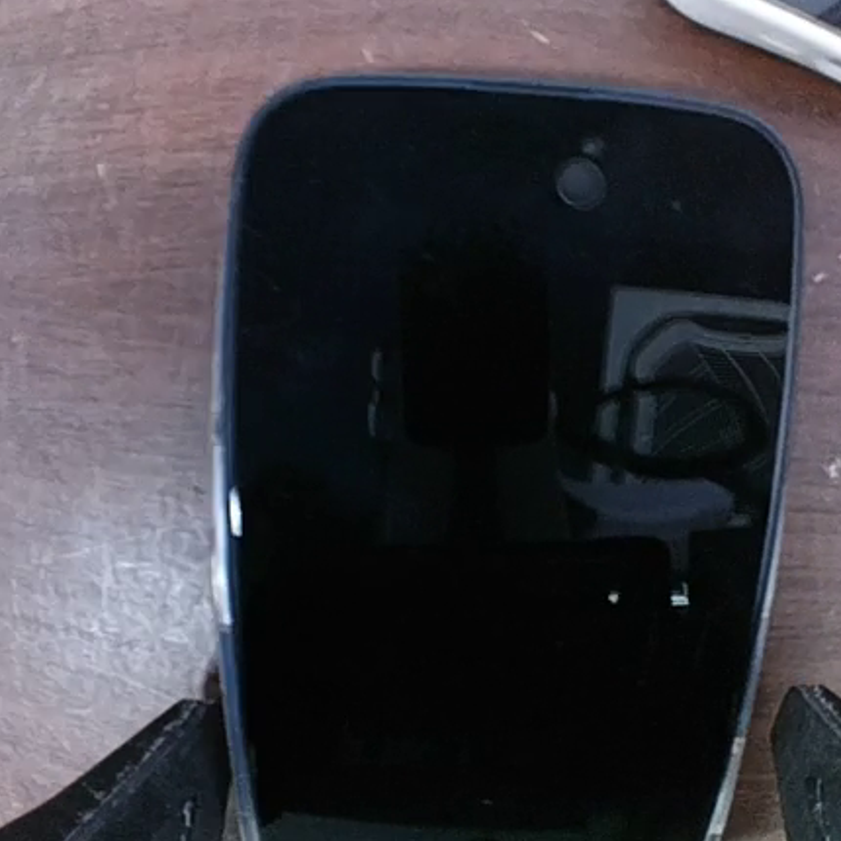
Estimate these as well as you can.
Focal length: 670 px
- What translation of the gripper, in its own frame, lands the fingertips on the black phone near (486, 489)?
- left 0.3 cm, then up 4.2 cm, then forward 0.7 cm
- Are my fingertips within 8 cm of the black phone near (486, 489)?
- yes
